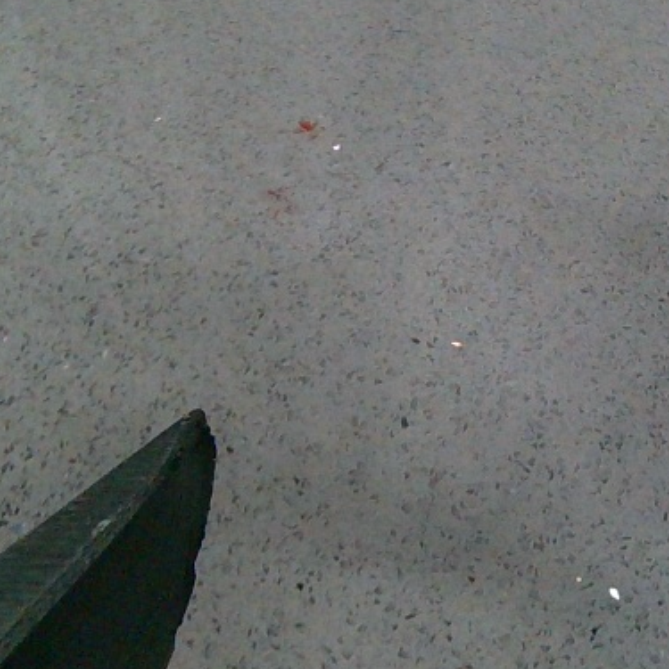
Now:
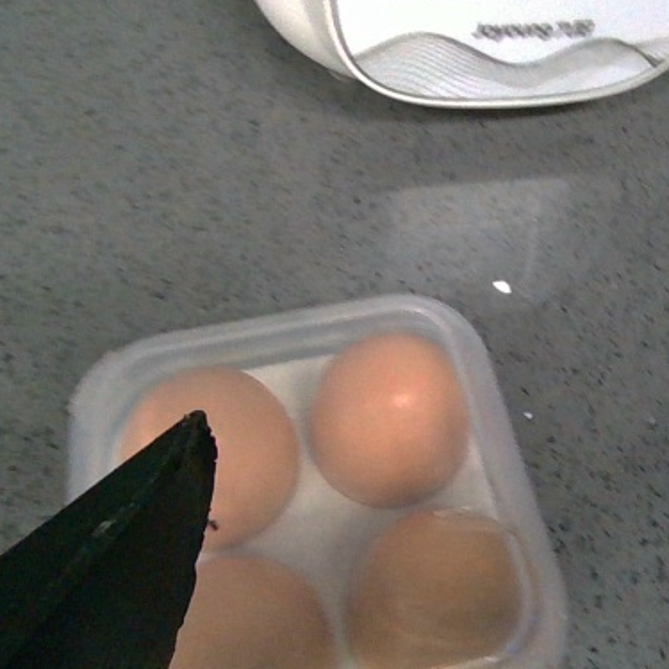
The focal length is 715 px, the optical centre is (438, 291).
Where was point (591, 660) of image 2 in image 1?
out of view
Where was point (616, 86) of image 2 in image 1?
out of view
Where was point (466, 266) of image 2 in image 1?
out of view
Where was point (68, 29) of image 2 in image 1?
out of view
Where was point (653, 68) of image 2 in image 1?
out of view
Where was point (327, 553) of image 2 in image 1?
out of view
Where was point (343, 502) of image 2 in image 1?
out of view
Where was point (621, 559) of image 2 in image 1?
out of view
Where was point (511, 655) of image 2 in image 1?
out of view
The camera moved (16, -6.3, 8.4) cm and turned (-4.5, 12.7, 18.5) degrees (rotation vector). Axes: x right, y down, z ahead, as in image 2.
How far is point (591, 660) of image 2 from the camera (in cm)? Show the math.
Same point in image 1: out of view, so can't triangulate
Estimated depth ≈ 19.4 cm
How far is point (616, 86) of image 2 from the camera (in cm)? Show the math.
Same point in image 1: out of view, so can't triangulate
Estimated depth ≈ 29.2 cm
